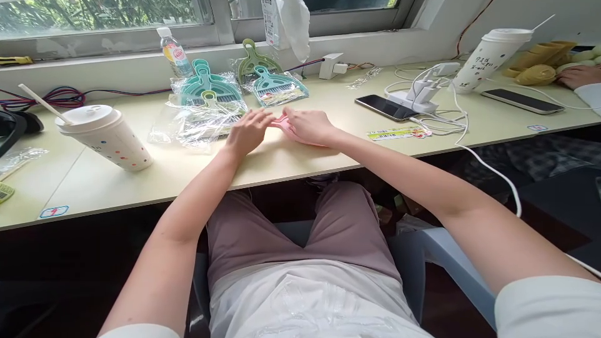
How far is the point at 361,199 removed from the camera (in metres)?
0.627

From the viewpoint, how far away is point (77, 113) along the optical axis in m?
0.256

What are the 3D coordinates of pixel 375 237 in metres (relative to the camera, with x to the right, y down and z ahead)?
(0.171, 0.212, 0.497)

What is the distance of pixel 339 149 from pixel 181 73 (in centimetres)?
57.9

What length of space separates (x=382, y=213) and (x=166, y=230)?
1039mm

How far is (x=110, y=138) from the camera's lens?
277 mm

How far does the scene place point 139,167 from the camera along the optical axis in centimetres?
35.3

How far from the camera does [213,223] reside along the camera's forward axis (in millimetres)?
501

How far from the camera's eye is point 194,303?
380 millimetres

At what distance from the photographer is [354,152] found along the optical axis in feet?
1.059

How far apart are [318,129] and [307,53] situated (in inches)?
19.04

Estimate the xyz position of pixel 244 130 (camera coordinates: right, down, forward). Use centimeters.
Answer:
(-10.3, -9.4, 35.2)

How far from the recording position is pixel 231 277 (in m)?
0.375

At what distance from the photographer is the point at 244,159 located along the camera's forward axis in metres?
0.375

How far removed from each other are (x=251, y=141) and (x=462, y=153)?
1054 millimetres

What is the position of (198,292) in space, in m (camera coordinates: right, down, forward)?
(-0.213, 0.342, 0.388)

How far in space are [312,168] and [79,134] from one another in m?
0.393

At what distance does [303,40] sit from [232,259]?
2.646 feet
